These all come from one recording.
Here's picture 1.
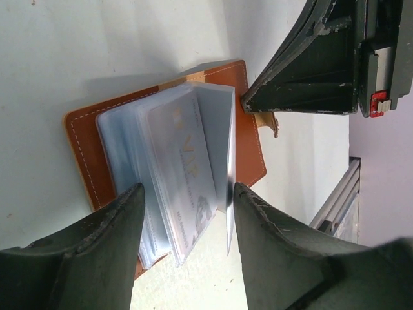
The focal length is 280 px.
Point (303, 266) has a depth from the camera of fifty-seven millimetres.
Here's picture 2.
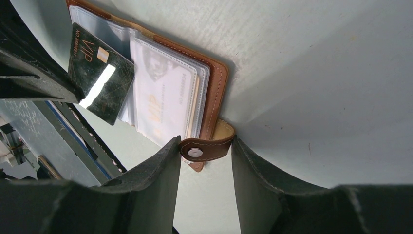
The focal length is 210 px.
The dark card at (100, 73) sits one hundred seventy-one millimetres from the camera.
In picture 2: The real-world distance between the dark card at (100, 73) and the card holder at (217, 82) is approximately one hundred five millimetres.
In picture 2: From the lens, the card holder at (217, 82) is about one hundred twenty-eight millimetres away.
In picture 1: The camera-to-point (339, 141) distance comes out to four hundred seventy-two millimetres.
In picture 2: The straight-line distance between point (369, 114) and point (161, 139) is one hundred forty-six millimetres.
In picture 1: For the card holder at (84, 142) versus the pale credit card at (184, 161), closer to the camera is the card holder.
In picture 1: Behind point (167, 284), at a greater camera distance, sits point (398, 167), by three hundred seventy millimetres.
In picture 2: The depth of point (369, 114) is ninety-five millimetres.
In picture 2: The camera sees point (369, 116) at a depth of ninety-six millimetres.
